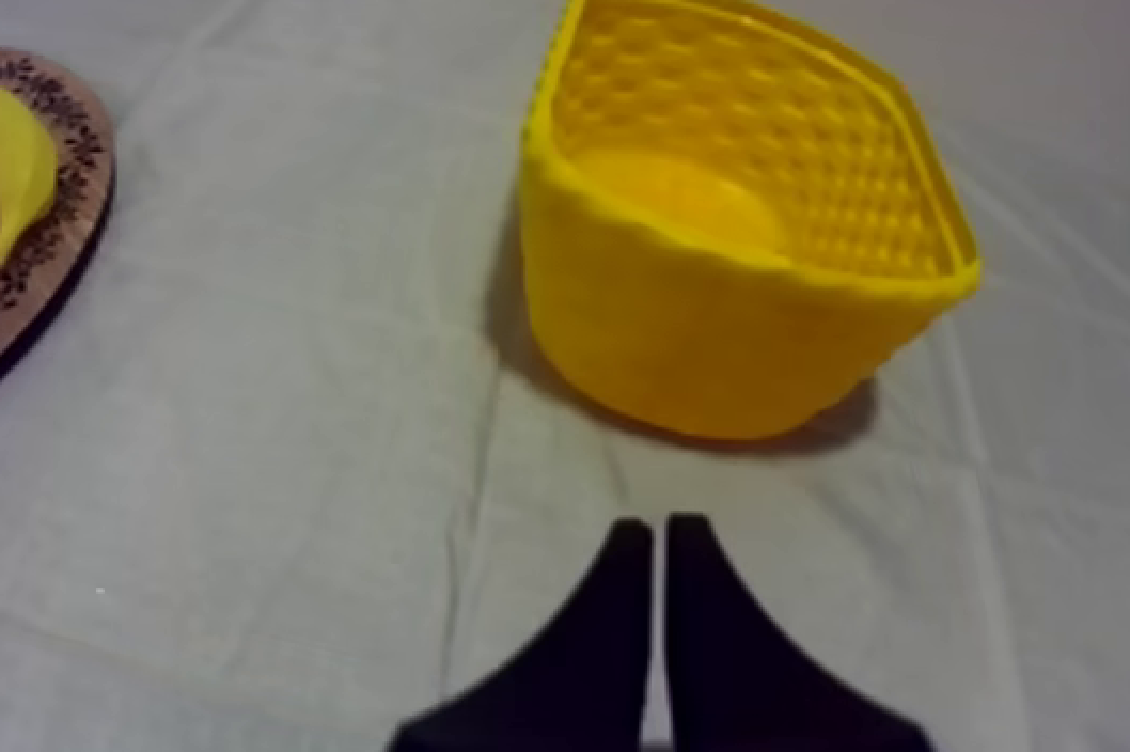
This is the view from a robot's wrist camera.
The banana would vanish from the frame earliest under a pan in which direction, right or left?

right

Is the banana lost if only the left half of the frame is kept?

no

